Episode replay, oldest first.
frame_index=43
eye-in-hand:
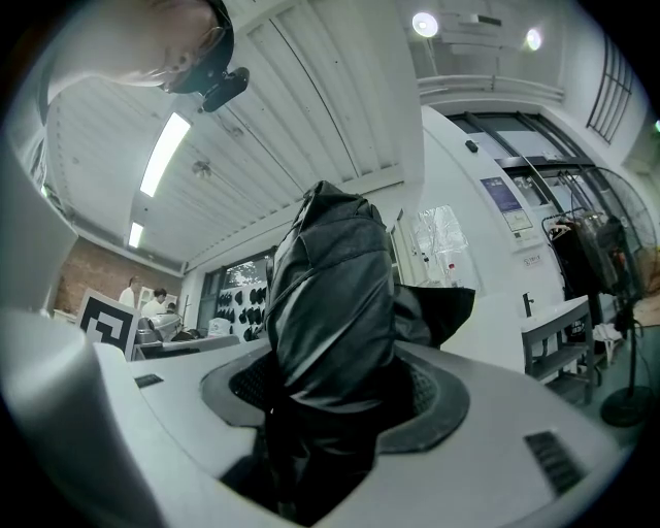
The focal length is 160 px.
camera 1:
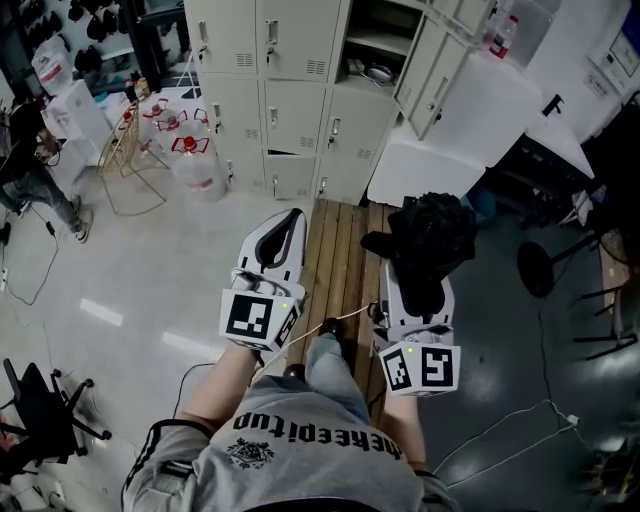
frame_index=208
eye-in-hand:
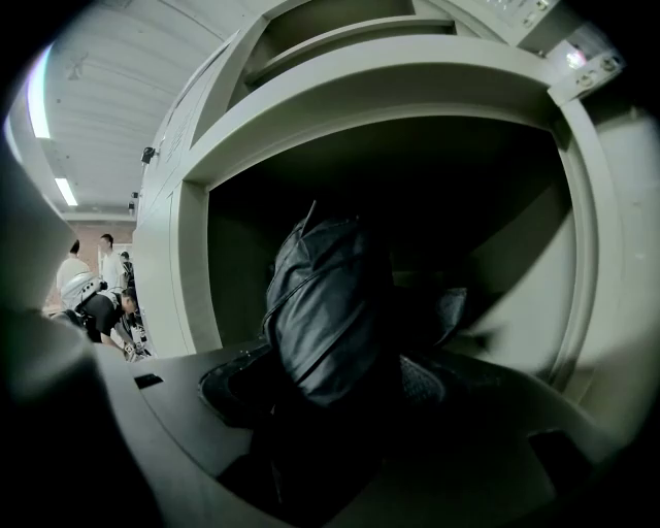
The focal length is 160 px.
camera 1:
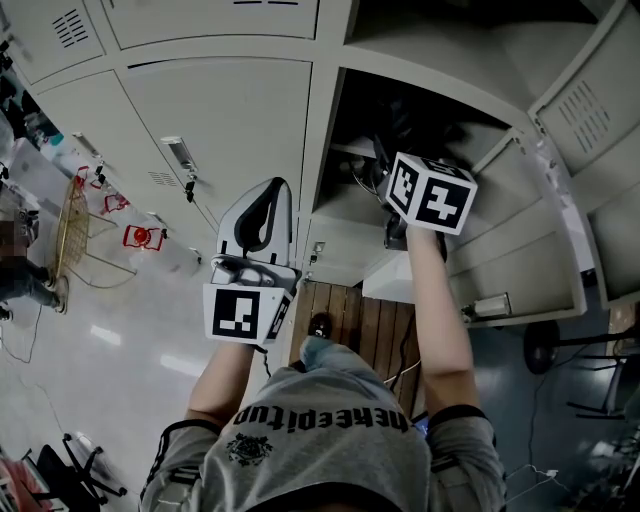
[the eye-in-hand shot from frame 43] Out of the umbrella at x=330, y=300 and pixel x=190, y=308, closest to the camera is the umbrella at x=330, y=300.
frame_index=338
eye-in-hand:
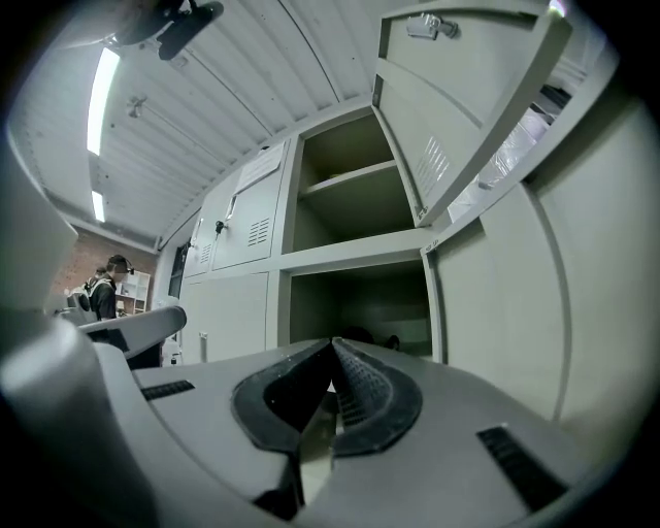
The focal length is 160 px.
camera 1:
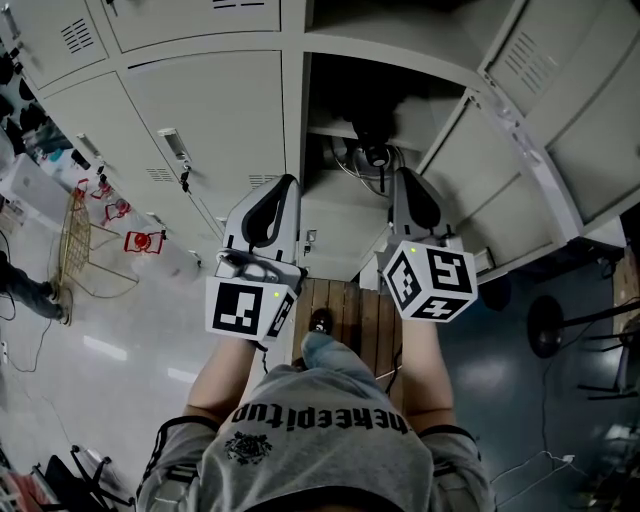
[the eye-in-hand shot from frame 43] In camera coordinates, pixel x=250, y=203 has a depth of two hundred ten centimetres.
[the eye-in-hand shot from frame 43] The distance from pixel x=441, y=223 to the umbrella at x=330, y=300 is one hundred eighteen centimetres.
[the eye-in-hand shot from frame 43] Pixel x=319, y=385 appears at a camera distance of seven centimetres.
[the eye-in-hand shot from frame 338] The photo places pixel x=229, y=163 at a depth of one hundred fifty-three centimetres.
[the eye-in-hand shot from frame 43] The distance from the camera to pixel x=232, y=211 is two hundred twenty centimetres.
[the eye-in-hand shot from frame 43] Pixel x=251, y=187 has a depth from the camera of one hundred eighty-three centimetres.
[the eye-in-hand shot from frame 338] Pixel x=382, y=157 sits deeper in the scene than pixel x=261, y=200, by nine centimetres.
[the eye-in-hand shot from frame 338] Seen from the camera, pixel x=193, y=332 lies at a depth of thirty-seven centimetres.
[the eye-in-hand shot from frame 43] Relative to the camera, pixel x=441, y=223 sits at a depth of ninety-three centimetres.
